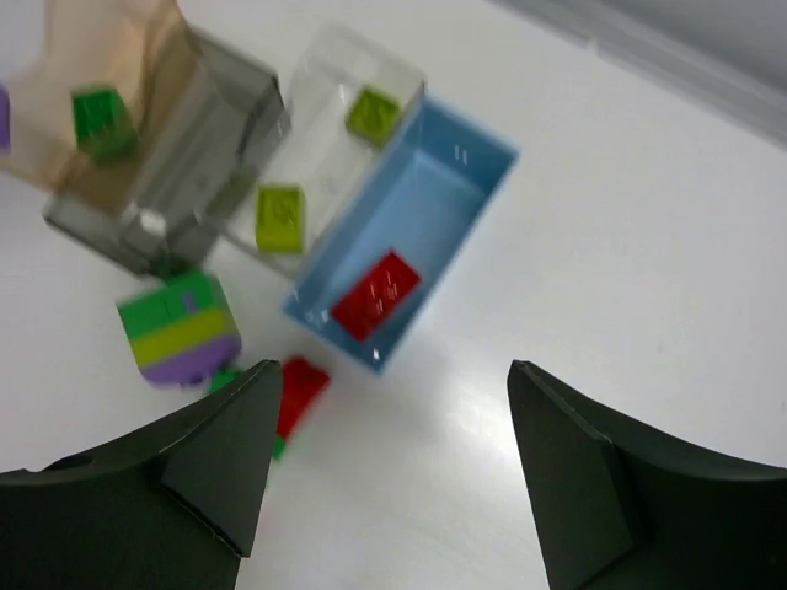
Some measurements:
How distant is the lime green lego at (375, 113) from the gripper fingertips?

approx. 26.5 centimetres

